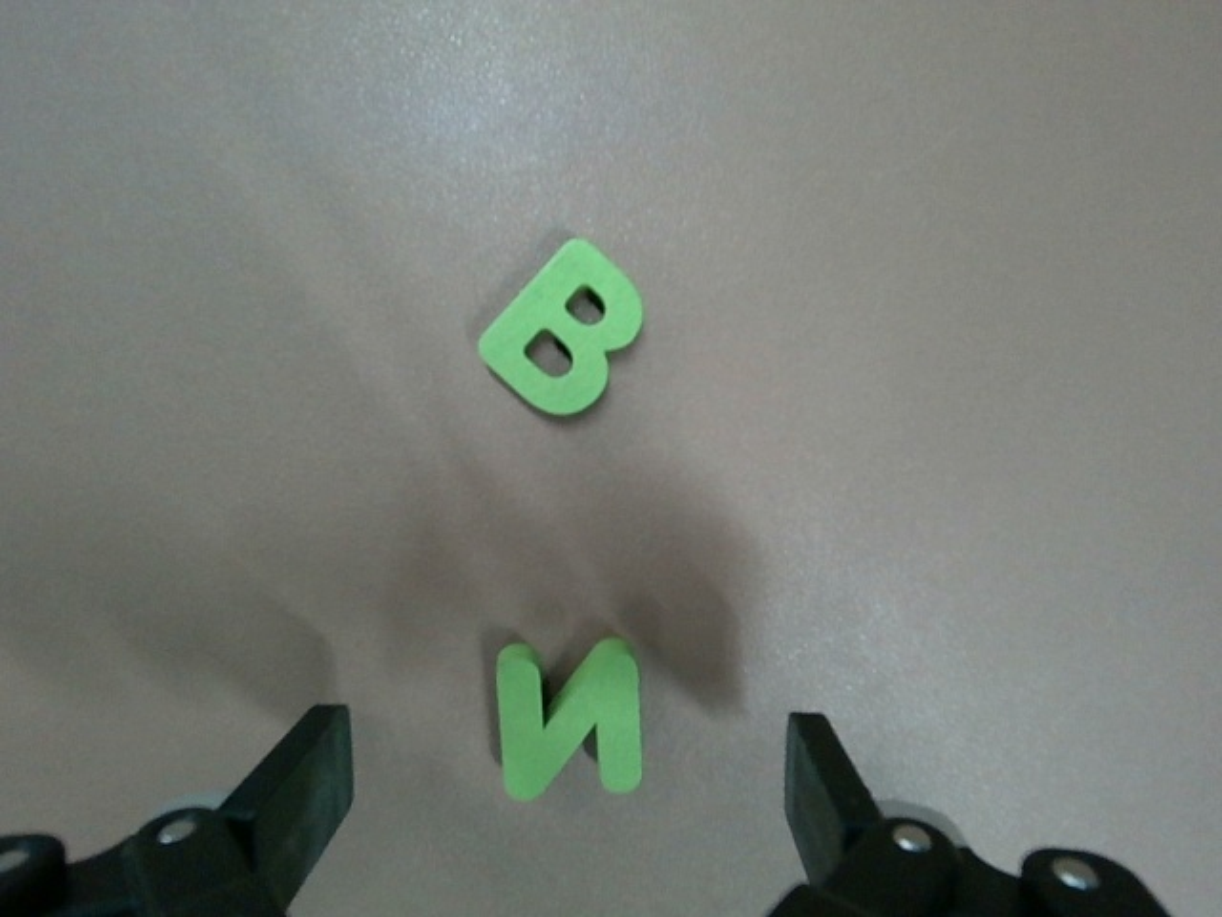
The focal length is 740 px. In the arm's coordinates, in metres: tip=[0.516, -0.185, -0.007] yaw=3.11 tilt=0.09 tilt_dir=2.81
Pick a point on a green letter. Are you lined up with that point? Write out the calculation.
Green letter: at (600, 698)
Where the gripper would land: (570, 746)
Error right in the picture ≈ 0.007 m
Error up in the picture ≈ 0.015 m
Picture right, in the arm's axes = (cos(yaw), sin(yaw)) = (cos(3.11), sin(3.11)) = (-1.000, 0.032)
Picture up, in the arm's axes = (-sin(yaw), cos(yaw)) = (-0.032, -1.000)
Move = error right · picture right + error up · picture up = 0.007 · (-1.000, 0.032) + 0.015 · (-0.032, -1.000) = (-0.007, -0.015) m
New position = tip + move = (0.516, -0.185) + (-0.007, -0.015) = (0.509, -0.200) m
Distance to move = √((-0.007)² + (-0.015)²) = 0.017 m
Lined up (within 0.02 m)? 0.017 < 0.02, so yes
